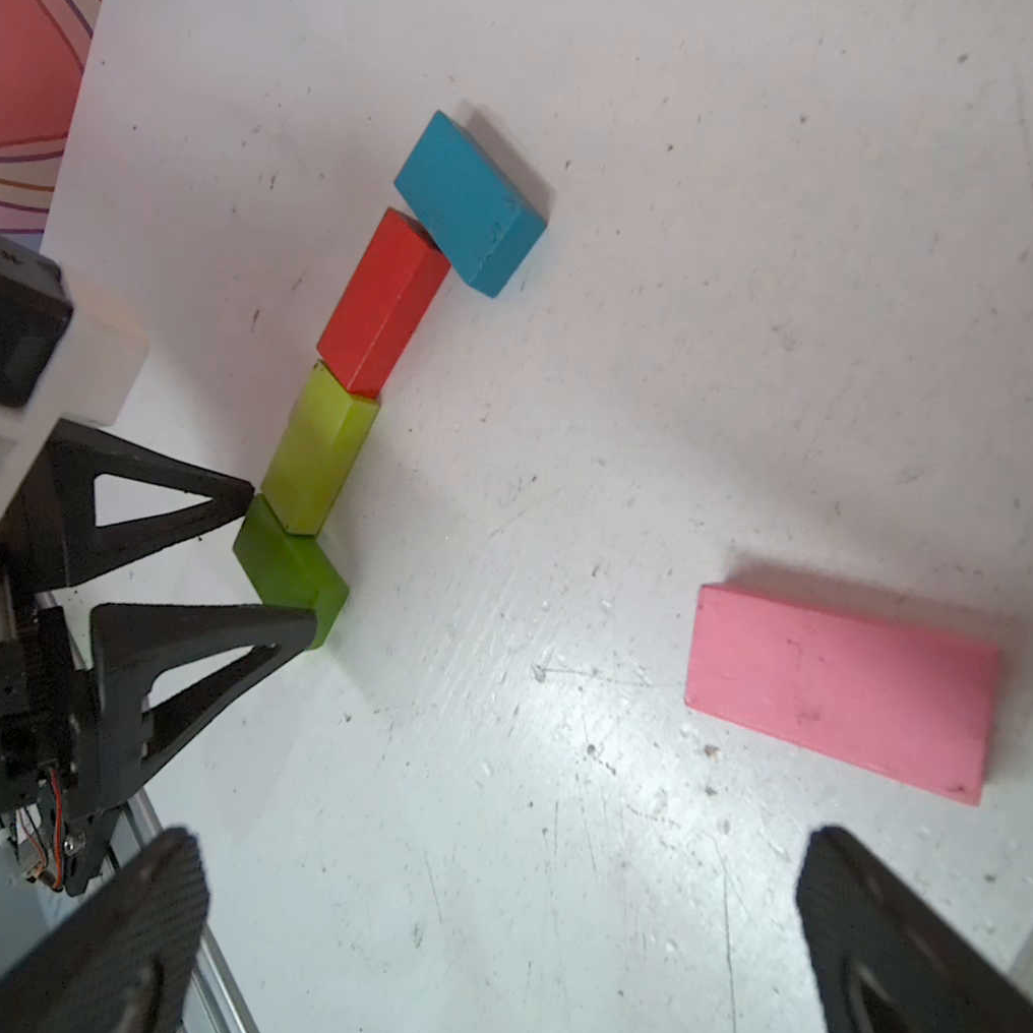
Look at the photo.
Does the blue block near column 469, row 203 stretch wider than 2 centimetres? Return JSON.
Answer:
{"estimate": true}
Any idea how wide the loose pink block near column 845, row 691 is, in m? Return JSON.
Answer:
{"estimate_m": 0.029}
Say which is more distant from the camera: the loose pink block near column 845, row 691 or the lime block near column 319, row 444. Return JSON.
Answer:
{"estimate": "lime block"}
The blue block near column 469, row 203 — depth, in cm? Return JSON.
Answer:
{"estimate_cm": 23.0}
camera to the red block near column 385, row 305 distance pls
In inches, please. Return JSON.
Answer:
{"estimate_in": 9.9}
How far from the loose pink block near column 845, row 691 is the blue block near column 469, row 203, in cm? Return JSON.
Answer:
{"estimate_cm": 17.6}
